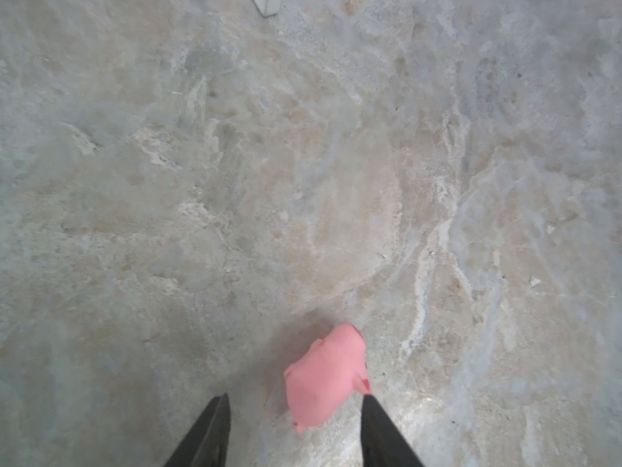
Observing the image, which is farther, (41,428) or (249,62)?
(249,62)

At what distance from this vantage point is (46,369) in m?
0.123

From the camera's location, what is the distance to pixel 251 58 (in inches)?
7.89

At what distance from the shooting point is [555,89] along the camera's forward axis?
26.4 centimetres

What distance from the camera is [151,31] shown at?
188 millimetres

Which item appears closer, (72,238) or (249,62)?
(72,238)

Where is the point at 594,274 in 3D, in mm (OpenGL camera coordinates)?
(201, -28, -214)

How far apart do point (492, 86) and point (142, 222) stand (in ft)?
0.918

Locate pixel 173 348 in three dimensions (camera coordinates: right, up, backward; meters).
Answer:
(-0.070, -0.055, -0.138)

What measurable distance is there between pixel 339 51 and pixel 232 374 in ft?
0.719

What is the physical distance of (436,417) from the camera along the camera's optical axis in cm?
15.9

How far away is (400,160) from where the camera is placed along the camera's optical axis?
20.4cm

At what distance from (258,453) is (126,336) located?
84 mm

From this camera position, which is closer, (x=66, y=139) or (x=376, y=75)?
(x=66, y=139)

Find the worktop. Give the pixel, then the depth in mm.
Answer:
(113,197), 152 mm

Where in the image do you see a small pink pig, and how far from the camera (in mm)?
(325, 379), 127 mm

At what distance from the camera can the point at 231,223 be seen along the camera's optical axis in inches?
6.42

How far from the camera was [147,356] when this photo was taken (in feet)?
0.440

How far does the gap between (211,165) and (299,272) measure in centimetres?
8.0
